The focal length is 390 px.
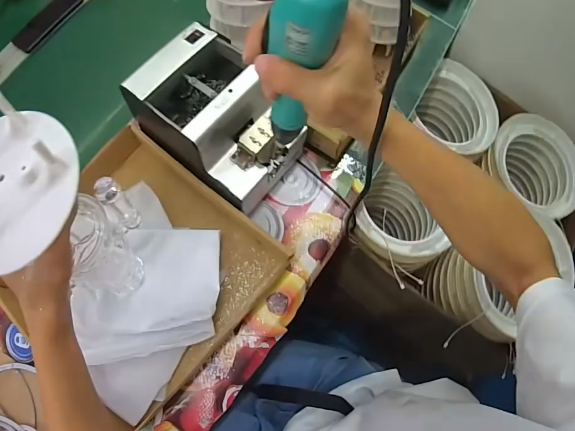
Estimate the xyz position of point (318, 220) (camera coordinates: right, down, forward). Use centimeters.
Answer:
(4.1, 0.7, 50.8)

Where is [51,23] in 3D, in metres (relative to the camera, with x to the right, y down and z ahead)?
(-0.453, -0.371, 0.581)

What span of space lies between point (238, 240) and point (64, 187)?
311 millimetres

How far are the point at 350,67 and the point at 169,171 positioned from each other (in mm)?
347

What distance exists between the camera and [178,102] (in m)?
0.435

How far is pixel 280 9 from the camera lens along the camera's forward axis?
19.4cm

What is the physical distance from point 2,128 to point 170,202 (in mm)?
314

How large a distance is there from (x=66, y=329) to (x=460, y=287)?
0.548 meters

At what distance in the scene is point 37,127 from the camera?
194 mm

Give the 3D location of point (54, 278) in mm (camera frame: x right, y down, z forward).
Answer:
(-157, 46, 226)

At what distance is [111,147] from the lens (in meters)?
0.456

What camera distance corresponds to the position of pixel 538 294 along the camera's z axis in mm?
268

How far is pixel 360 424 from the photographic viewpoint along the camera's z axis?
16.44 inches

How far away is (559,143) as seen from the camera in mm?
657

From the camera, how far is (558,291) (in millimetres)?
252

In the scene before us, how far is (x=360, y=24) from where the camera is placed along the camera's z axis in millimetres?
221
